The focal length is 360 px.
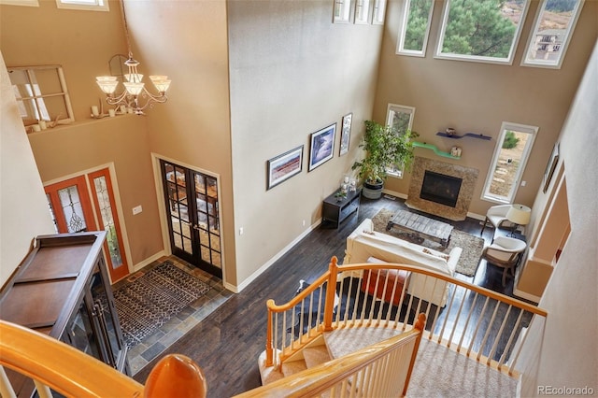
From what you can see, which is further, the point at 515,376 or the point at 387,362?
the point at 515,376

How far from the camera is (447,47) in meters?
7.93

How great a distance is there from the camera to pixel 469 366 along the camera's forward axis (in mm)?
3498

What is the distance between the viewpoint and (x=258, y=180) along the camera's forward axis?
18.9 ft

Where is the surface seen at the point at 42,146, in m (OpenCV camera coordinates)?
(-3.36, -0.69, 4.70)

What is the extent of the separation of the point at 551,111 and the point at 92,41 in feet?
27.2

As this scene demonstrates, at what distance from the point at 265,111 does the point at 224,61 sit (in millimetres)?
1069

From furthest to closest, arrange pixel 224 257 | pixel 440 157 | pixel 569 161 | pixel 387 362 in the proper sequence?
1. pixel 440 157
2. pixel 224 257
3. pixel 569 161
4. pixel 387 362

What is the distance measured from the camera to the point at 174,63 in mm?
5086

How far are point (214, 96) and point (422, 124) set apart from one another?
569cm

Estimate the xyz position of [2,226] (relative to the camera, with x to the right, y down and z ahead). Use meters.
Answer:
(-2.40, 0.22, 2.91)

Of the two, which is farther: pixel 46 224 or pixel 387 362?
pixel 46 224

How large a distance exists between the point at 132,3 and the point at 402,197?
737 cm

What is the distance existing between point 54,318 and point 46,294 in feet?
1.04

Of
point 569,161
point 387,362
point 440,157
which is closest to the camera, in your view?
point 387,362

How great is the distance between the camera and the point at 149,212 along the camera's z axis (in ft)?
21.0

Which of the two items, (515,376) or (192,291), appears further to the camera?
(192,291)

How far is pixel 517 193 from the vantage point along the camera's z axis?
8141mm

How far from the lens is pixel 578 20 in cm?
651

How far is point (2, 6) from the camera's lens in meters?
4.04

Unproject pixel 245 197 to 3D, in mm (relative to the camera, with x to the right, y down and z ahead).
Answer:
(-839, -22, 5605)

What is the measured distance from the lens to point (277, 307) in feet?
12.6

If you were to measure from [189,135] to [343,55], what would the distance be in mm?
3476
